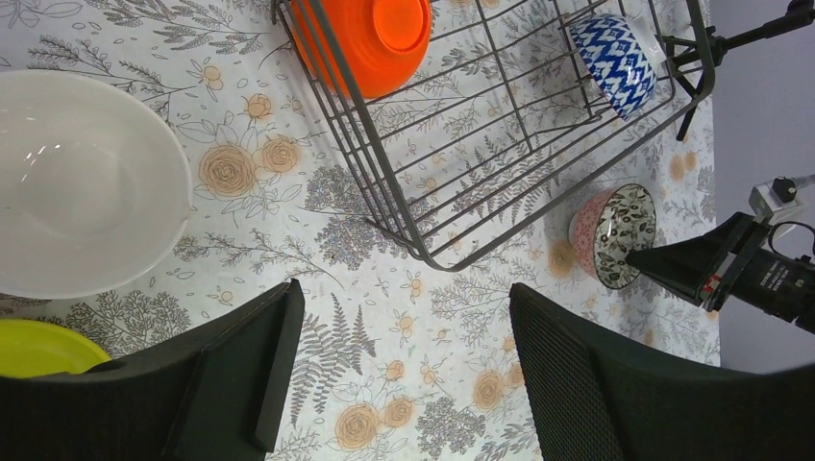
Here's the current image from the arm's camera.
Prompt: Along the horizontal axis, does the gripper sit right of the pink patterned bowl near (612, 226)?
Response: No

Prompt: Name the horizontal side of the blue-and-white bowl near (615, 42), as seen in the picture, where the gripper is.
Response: Left

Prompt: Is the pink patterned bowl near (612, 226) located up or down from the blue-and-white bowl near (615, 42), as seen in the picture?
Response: Down

